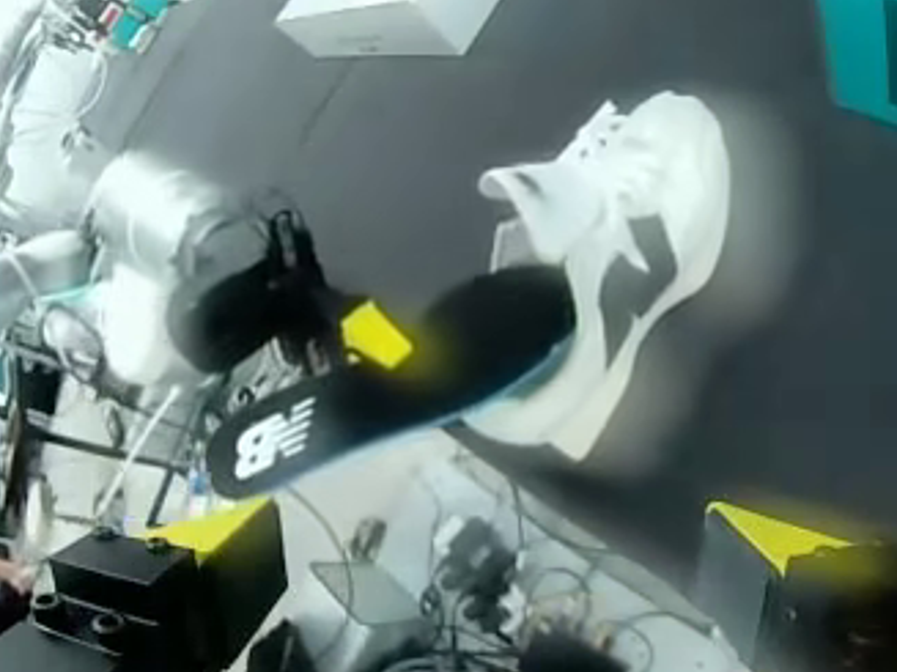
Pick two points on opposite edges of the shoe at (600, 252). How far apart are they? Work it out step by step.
Real size: about 25.1 cm
Endpoints: (584, 457), (613, 104)
Apparent size = sqrt((613 - 584)^2 + (457 - 104)^2) = 354 px
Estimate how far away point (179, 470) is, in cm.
198.4
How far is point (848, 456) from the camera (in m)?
0.306
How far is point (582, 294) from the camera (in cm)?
34.7
